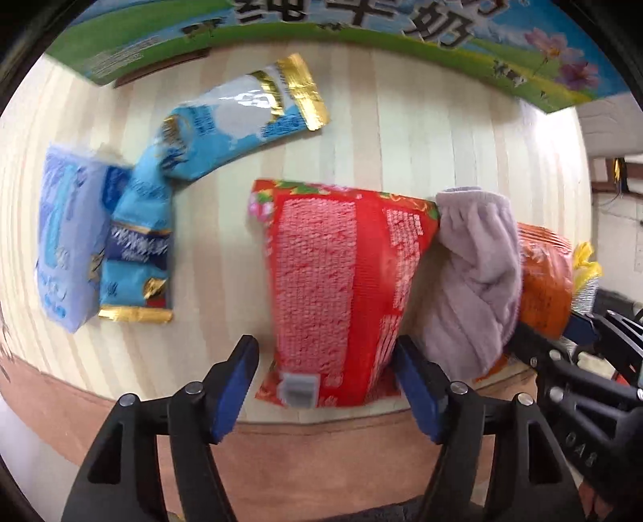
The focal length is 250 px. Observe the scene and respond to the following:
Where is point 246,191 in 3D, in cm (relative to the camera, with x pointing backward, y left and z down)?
(-11.0, 3.7, -3.6)

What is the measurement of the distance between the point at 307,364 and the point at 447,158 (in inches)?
4.85

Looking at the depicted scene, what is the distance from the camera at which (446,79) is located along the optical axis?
4.07 inches

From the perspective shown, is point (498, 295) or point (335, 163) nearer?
point (498, 295)

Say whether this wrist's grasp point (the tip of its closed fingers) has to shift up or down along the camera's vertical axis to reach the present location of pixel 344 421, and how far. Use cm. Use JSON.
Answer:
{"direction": "down", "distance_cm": 6.4}

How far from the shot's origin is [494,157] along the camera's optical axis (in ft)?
0.378

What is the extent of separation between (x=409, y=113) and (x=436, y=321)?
0.105m

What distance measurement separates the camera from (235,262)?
0.117 m

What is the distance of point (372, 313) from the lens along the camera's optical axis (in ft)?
0.286

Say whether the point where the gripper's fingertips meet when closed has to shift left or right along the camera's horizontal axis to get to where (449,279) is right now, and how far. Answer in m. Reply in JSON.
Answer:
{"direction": "right", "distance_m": 0.054}

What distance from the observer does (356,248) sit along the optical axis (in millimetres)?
82

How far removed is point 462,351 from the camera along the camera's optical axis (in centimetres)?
9.0

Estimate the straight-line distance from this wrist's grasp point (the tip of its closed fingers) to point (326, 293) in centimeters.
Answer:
5.3

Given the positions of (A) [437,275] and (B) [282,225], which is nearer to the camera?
(B) [282,225]

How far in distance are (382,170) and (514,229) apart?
0.222 feet

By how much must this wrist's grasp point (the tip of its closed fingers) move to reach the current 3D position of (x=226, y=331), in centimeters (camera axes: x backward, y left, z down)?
(0.7, 5.2, -0.1)

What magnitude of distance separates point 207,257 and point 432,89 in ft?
0.509

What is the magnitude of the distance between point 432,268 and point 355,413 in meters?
0.102

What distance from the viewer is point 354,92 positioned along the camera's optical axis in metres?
0.103

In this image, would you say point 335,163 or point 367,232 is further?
point 335,163

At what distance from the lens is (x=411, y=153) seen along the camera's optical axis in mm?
111

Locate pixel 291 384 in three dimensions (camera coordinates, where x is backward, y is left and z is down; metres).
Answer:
(-0.094, 0.014, 0.048)

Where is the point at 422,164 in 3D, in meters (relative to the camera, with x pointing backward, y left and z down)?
(-0.113, -0.051, -0.053)

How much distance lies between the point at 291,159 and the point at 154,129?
0.272ft

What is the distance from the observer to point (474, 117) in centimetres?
11.0
